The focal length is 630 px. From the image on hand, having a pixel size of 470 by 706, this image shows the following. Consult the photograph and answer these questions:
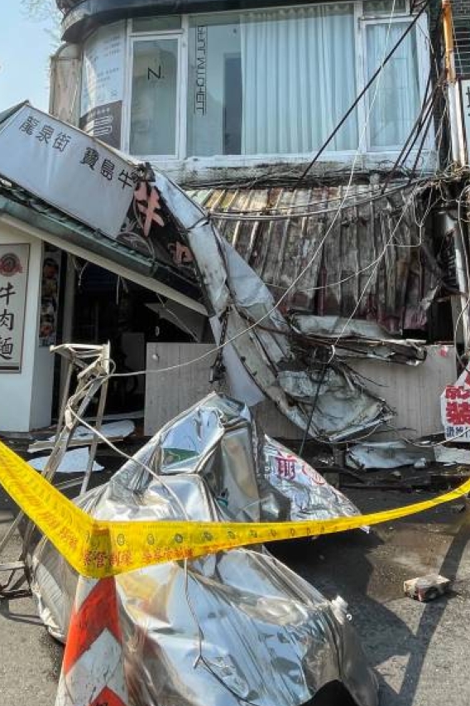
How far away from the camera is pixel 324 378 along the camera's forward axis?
8543mm

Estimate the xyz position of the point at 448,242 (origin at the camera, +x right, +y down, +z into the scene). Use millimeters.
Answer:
(3023, -1621, 8828)

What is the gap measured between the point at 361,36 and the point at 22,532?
9.74m

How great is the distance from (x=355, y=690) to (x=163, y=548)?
1.16 m

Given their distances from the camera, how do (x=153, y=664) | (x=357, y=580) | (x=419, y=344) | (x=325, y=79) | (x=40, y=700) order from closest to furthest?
(x=153, y=664) → (x=40, y=700) → (x=357, y=580) → (x=419, y=344) → (x=325, y=79)

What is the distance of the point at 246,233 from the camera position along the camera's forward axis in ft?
30.9

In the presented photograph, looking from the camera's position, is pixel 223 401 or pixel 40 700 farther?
pixel 223 401

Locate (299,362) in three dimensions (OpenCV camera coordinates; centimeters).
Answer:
(86, 3, 859)

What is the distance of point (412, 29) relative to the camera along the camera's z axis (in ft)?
34.1

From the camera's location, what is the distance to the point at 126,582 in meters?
3.51

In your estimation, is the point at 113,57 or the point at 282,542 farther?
the point at 113,57

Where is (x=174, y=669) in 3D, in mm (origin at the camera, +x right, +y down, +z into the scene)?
(-256, 1263, 2999)

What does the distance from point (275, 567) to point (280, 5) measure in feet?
34.3

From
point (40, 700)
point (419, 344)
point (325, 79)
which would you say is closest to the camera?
point (40, 700)

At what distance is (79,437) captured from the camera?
7.91 metres

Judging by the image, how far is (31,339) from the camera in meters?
9.61

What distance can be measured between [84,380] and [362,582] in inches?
105

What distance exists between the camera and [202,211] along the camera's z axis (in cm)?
861

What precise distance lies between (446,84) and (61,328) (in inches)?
277

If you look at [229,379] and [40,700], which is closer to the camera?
[40,700]

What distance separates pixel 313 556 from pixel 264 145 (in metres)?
7.70

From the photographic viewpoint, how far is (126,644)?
10.8 feet

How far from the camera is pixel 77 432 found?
8.85 metres
